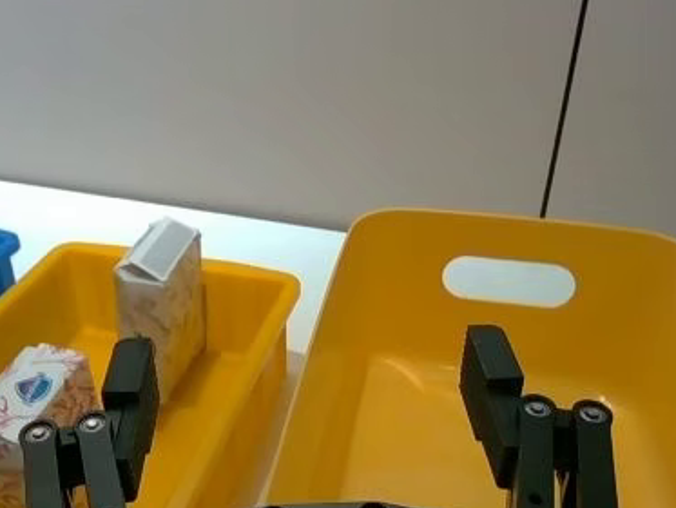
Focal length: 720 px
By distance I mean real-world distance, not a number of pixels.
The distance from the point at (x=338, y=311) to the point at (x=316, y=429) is 7 cm.
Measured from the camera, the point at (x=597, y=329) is 47 cm away.
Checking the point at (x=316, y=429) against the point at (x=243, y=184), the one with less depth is the point at (x=316, y=429).
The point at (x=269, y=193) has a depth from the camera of 67 cm.
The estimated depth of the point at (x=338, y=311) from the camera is 42 cm.
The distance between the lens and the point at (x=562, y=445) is 16 cm.
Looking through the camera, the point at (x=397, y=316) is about 49 cm away.
